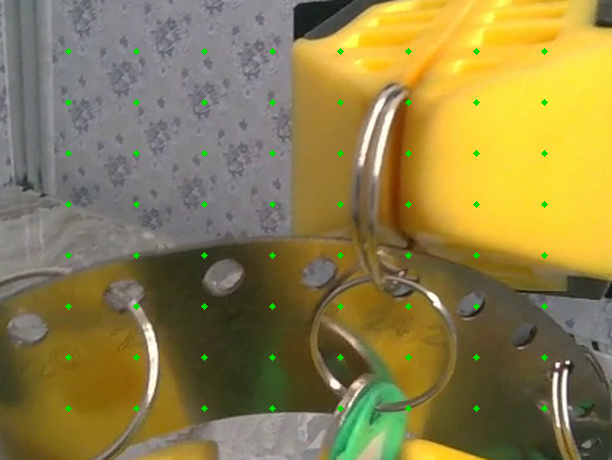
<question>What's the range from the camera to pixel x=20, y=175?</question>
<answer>819 mm</answer>
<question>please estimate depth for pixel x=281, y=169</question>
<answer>742 mm</answer>
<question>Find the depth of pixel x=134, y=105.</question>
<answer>763 mm</answer>
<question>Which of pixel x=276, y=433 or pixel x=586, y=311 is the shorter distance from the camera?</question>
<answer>pixel x=276, y=433</answer>
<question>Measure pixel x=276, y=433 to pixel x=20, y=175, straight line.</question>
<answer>574 mm</answer>
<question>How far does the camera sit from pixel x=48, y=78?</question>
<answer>775 mm</answer>
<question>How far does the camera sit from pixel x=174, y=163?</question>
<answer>781 mm</answer>
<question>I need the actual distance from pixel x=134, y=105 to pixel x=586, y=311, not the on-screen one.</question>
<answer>633 mm</answer>
